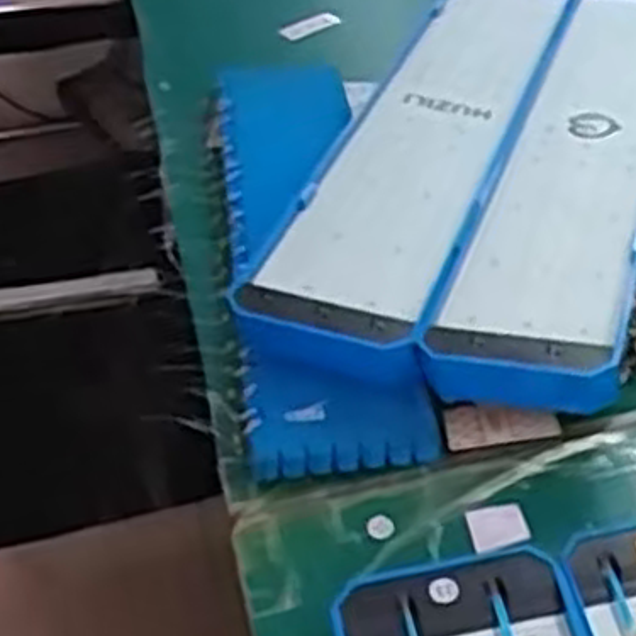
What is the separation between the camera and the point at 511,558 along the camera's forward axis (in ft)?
1.506

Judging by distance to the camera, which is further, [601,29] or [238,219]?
[601,29]

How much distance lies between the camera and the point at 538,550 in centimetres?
46.3

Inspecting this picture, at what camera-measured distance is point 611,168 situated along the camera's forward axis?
62.7cm

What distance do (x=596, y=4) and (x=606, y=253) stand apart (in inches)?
14.74

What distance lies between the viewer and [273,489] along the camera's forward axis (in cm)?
51.5

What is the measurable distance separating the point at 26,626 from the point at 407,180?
1080 millimetres

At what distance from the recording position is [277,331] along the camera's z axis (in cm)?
53.2

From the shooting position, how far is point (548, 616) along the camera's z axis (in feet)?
1.461

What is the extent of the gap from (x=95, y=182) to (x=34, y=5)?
235 mm

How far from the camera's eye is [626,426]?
524 millimetres

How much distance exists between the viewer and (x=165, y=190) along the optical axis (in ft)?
2.389

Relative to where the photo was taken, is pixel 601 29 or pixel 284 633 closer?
pixel 284 633

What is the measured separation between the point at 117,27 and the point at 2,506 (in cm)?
144.3

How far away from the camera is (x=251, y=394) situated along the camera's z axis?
0.549 meters

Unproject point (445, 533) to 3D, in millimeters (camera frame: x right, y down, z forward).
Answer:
(54, 90, 495)

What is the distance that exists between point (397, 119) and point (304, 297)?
0.191 meters

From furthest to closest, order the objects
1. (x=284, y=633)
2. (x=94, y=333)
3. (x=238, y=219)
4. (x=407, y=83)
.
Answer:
(x=94, y=333) → (x=407, y=83) → (x=238, y=219) → (x=284, y=633)

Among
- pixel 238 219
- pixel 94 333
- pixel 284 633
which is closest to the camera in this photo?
pixel 284 633

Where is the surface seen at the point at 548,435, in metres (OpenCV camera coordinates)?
(0.104, 0.053, 0.520)

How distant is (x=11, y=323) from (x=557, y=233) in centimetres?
43.2

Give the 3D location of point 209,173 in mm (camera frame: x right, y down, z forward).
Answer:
(-68, -93, 748)
